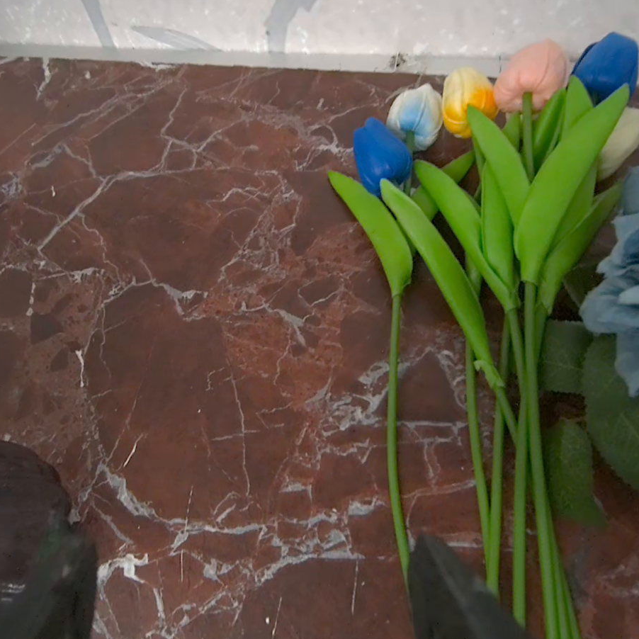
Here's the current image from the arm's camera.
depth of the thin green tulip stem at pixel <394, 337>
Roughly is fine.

270 mm

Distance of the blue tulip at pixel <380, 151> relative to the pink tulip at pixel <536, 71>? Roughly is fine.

95 mm

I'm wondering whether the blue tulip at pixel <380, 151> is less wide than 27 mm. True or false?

false

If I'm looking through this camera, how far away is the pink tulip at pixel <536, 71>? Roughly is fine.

275 mm

